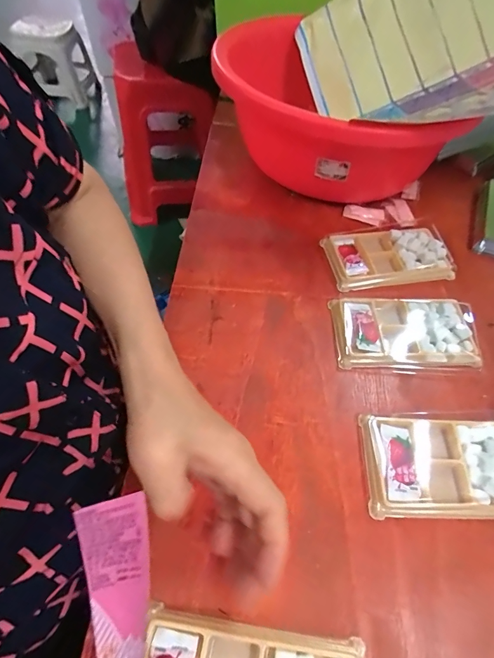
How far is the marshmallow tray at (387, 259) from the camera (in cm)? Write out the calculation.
Edges: (329, 265), (449, 251)
Physical size ≈ 13.4 cm
Apparent size = √((449 - 329)² + (265 - 251)²) = 121 px
Focal length ≈ 360 px
Depth = focal length × physical size / apparent size = 360 × 13.4 / 121 = 39.9 cm
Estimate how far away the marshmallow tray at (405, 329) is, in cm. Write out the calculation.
Edges: (334, 333), (476, 336)
Physical size ≈ 13.7 cm
Apparent size = √((476 - 334)² + (336 - 333)²) = 142 px
Depth = focal length × physical size / apparent size = 360 × 13.7 / 142 = 34.7 cm
